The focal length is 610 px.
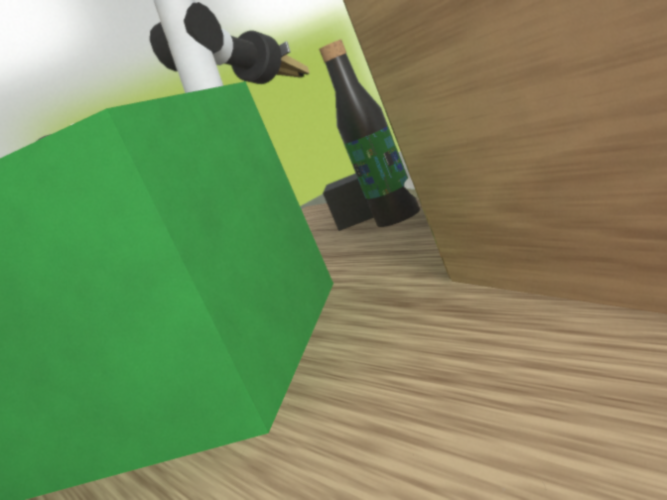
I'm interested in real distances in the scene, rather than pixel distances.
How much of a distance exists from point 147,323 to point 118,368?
0.041 meters

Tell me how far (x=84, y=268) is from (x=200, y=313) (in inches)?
3.00

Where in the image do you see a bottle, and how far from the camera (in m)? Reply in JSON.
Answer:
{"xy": [368, 142], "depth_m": 0.733}

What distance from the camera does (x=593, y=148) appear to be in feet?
1.064

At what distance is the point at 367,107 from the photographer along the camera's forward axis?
72.8cm

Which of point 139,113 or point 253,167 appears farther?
point 253,167

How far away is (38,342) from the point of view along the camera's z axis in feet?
1.298

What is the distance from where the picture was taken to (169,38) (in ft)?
2.826

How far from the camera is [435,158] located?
44.6cm

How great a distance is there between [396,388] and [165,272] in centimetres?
15.8

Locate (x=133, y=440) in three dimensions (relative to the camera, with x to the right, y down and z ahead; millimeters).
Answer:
(-135, 129, 409)

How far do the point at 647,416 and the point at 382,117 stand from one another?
535 mm

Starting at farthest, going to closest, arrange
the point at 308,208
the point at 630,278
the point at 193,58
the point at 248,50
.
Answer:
the point at 308,208
the point at 248,50
the point at 193,58
the point at 630,278

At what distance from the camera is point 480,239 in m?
0.445

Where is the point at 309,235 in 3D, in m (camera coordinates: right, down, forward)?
(-0.024, -0.014, 0.607)

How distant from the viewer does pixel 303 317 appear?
516mm

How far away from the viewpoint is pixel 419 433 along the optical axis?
32.3 cm
